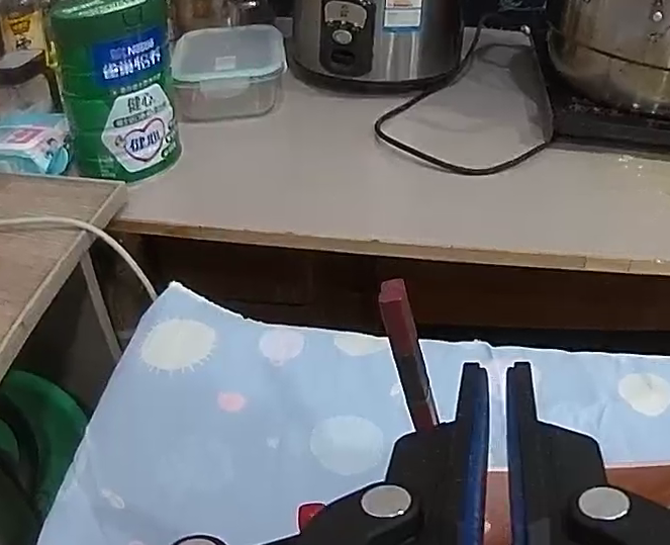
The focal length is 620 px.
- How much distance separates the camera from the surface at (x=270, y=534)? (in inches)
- 13.8 inches
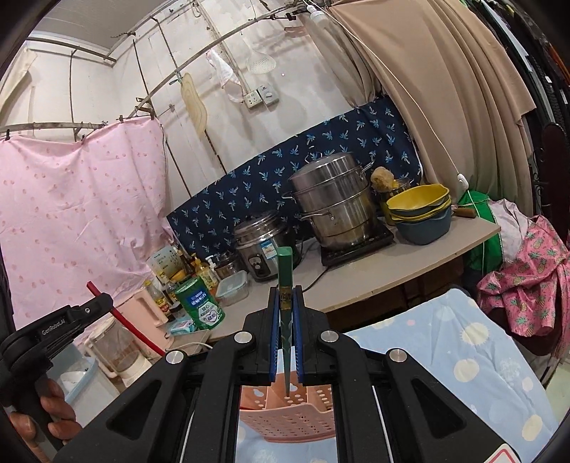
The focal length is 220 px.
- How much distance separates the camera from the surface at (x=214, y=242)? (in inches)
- 50.4 inches
